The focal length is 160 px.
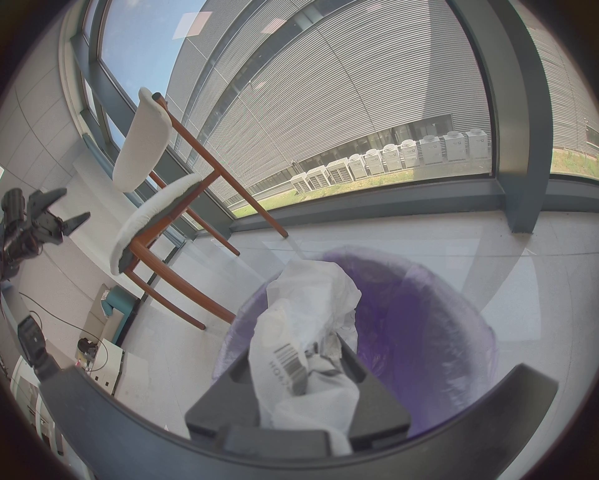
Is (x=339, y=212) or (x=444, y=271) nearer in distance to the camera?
(x=444, y=271)

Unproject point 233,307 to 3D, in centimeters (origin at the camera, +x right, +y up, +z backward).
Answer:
(-25.4, -26.6, -58.7)

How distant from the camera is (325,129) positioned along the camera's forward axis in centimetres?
41.5

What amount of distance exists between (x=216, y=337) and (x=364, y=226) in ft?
2.158

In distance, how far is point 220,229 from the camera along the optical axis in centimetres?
111.9

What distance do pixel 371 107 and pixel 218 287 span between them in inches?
36.87

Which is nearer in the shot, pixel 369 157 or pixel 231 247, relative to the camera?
pixel 369 157

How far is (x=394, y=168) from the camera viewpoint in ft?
1.331

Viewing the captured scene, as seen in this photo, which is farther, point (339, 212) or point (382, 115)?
point (339, 212)

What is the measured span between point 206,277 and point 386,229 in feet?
3.374

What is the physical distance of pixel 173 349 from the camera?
2.015 ft

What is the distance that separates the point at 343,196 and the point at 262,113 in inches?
15.93

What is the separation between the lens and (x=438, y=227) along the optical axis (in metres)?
0.327

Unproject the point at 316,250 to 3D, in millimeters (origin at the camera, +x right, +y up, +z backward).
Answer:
(64, -33, -547)

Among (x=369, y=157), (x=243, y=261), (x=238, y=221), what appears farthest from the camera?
(x=238, y=221)

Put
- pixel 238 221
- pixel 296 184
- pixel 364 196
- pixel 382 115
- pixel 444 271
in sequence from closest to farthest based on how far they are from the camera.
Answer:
pixel 444 271
pixel 382 115
pixel 364 196
pixel 296 184
pixel 238 221

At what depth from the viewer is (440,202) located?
323 mm

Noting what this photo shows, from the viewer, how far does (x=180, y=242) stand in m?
2.309

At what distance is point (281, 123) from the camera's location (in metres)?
0.456

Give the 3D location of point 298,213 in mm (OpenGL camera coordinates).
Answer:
(6, 113, -675)

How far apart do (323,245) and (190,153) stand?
3.179 feet

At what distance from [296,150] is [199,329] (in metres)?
0.843

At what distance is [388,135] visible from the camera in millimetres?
344
